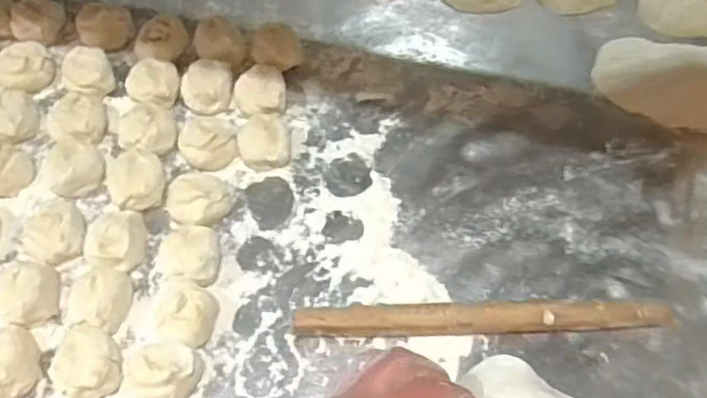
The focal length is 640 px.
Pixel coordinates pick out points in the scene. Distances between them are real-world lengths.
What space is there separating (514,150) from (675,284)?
0.609 ft

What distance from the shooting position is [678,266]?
56.2 centimetres

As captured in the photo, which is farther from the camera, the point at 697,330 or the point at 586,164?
the point at 586,164

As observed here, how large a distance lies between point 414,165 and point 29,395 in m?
0.38

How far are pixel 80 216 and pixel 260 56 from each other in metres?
0.23

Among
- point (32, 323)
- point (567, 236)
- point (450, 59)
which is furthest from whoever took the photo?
point (450, 59)

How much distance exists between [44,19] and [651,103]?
0.61 meters

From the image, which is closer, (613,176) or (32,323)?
(32,323)

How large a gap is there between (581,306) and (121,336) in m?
0.38

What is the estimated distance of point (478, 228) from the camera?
0.58 meters

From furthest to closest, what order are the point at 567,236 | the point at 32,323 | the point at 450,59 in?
the point at 450,59, the point at 567,236, the point at 32,323

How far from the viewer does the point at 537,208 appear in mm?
590

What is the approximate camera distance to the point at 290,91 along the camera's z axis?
64.2cm

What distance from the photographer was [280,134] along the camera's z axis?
586 mm

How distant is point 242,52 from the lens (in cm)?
64.1

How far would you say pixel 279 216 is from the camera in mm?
584

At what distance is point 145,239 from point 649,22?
1.821 feet

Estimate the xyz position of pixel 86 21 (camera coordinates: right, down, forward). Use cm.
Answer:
(-26.5, -17.7, 63.3)

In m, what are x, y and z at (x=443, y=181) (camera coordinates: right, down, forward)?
(0.085, -0.017, 0.601)

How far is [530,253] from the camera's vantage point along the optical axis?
0.57 meters

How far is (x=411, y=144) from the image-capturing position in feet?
2.02

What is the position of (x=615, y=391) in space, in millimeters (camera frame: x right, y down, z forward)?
(212, 156, 516)

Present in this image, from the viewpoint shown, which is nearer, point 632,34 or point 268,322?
point 268,322
